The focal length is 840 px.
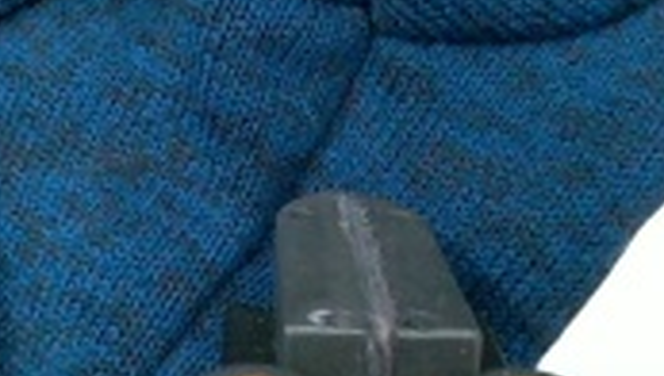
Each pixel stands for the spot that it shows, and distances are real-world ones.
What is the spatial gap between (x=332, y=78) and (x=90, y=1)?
48 millimetres

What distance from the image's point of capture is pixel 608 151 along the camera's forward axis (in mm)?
118

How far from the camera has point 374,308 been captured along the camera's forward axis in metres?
0.081

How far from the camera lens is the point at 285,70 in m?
0.136

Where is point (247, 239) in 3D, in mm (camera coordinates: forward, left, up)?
(129, 13, -8)

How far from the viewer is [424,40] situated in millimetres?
133

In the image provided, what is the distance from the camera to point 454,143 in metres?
0.127

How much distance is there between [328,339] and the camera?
0.253 feet

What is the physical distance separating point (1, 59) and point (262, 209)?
57 millimetres

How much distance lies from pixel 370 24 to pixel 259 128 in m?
0.025

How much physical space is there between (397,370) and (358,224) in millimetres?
26

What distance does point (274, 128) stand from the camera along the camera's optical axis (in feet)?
0.450

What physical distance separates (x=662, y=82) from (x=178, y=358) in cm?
7.8

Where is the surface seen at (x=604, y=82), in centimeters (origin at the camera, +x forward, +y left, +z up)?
(12.3, -3.8, 1.5)

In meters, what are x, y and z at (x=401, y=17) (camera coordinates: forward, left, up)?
(0.129, -0.010, 0.026)

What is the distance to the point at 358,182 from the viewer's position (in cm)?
13.3

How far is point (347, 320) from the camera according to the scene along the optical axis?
0.258 ft
